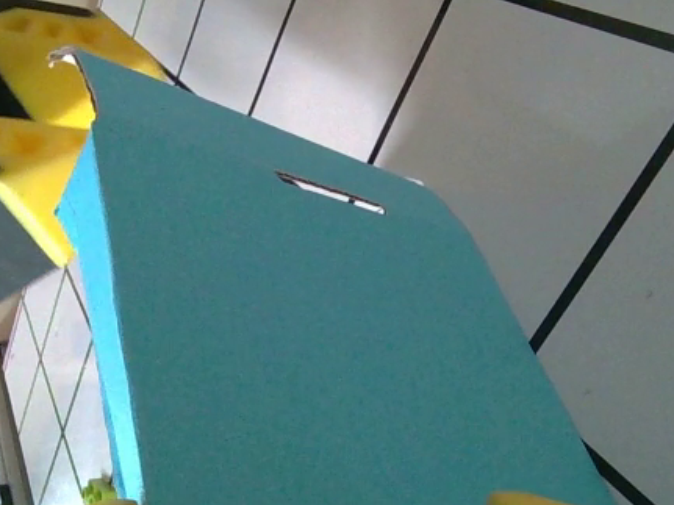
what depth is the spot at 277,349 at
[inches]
The depth is 4.7 in.
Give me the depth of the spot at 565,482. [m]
The camera is 0.151 m from the spot at 565,482.
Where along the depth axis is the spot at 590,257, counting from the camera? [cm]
About 17.6 cm from the camera.
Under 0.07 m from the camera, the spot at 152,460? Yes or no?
no
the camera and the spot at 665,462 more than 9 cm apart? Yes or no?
yes
